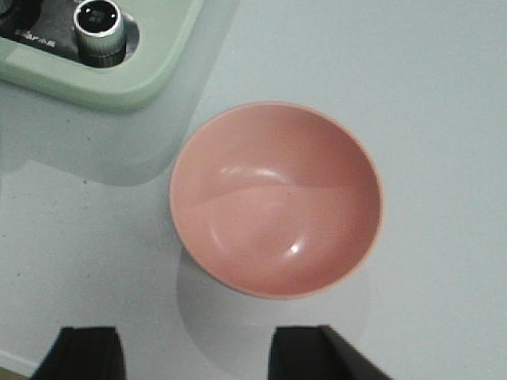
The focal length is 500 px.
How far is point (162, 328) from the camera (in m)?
0.348
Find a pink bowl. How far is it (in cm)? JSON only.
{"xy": [275, 191], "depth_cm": 36.6}
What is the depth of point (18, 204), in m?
0.375
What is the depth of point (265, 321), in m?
0.351
